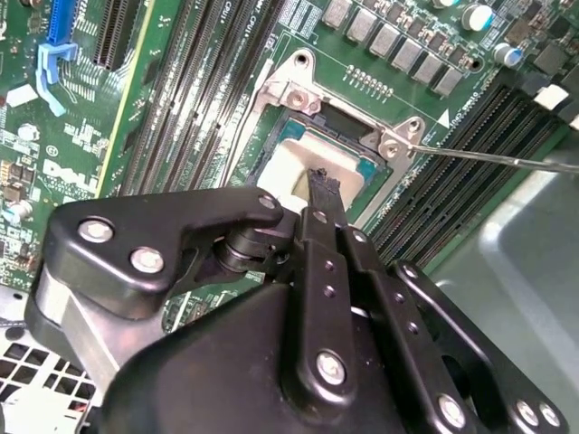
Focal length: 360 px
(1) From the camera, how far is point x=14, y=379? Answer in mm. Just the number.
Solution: 229
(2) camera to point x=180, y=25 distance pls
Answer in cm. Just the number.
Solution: 13.3
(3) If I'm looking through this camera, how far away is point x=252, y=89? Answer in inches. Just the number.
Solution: 5.7
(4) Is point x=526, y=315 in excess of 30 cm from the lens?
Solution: no
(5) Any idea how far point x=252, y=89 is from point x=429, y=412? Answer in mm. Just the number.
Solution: 126
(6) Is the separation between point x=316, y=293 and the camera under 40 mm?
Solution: no
